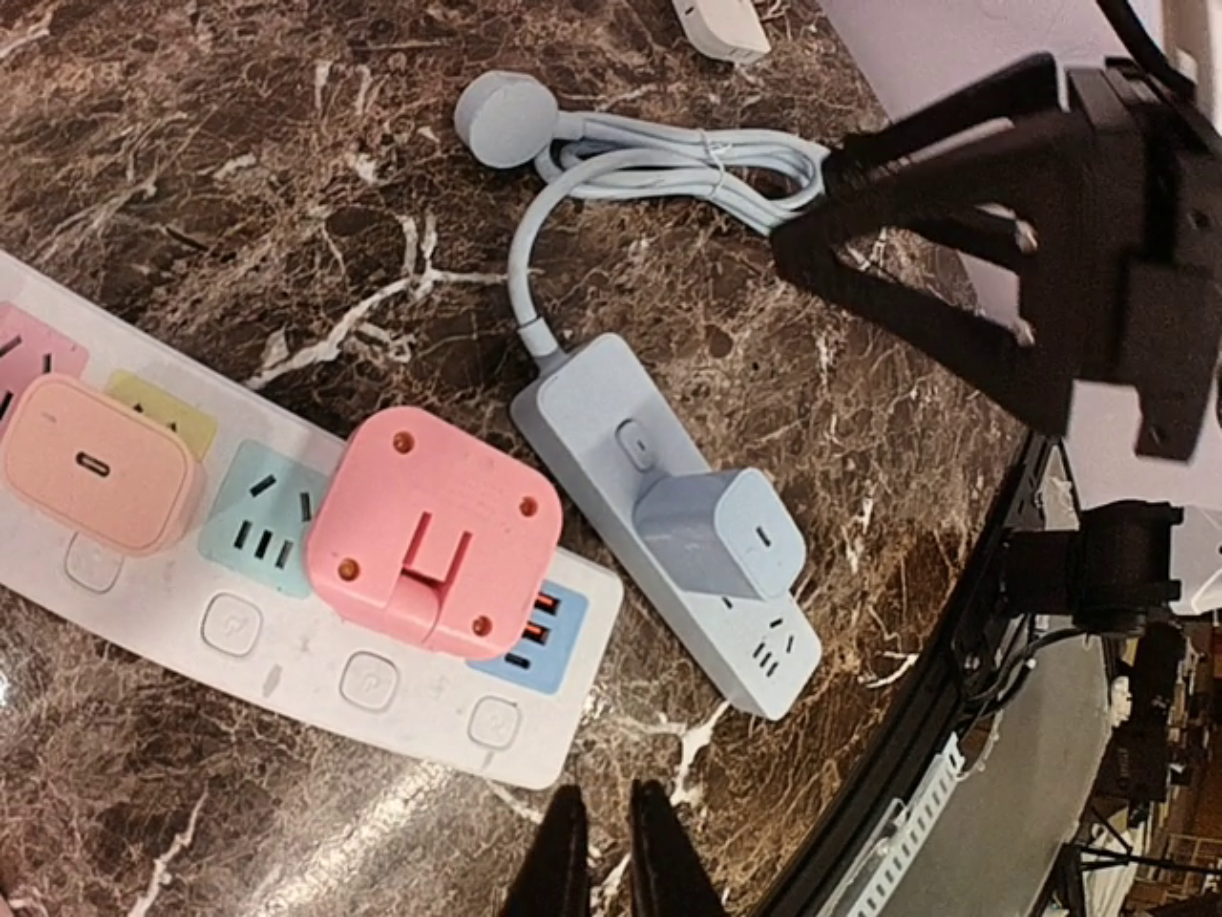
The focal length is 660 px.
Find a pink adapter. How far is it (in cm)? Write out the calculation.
Pixel: (434, 533)
Edges: (392, 637), (479, 439)
Span in the image = sqrt((479 - 392)^2 + (637 - 439)^2) = 216 px
Physical span: about 5.9 cm
Depth = focal length * physical span / span in the image = 660 * 5.9 / 216 = 18.0 cm
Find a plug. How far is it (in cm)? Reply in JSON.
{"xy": [107, 472], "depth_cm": 10.5}
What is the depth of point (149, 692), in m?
0.160
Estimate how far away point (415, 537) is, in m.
0.168
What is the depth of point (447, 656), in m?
0.183
